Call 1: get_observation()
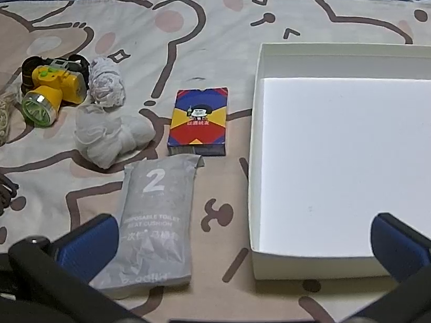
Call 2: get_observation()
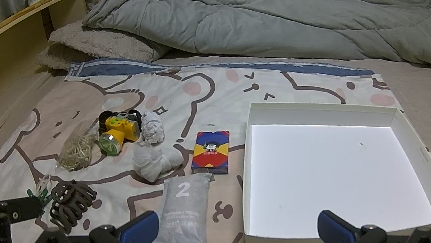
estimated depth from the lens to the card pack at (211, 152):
41.4 cm
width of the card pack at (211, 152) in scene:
6.1 cm
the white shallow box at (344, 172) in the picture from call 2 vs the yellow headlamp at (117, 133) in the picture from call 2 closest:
The white shallow box
